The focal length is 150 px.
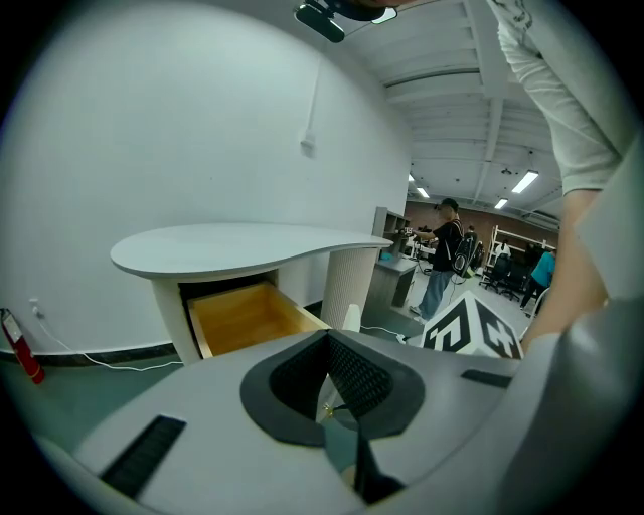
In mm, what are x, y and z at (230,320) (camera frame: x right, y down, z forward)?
(-250, 171, 358)

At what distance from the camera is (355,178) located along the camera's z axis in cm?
121.8

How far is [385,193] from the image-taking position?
1.627m

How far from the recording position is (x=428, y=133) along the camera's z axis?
70.06 inches

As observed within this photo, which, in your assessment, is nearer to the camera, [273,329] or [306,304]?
[273,329]

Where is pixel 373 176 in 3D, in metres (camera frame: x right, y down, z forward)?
(0.511, -0.819, 1.382)

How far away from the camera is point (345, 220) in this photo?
1.273 metres

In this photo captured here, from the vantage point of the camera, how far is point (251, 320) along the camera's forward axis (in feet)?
1.288

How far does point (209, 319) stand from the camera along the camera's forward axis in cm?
31.4

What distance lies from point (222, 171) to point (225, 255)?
63.3 cm

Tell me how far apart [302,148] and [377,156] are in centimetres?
94.0

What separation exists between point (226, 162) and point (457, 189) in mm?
5735

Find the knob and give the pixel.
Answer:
(327, 410)

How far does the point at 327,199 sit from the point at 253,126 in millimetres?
673

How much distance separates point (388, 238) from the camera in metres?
1.759

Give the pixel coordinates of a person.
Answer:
[440, 256]

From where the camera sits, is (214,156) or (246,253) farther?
(214,156)

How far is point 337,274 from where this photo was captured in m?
0.859

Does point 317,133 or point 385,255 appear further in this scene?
point 385,255
